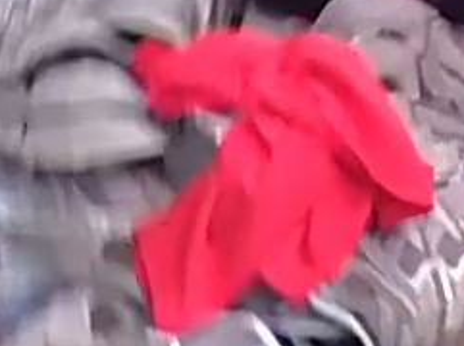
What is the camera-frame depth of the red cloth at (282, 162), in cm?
86.8
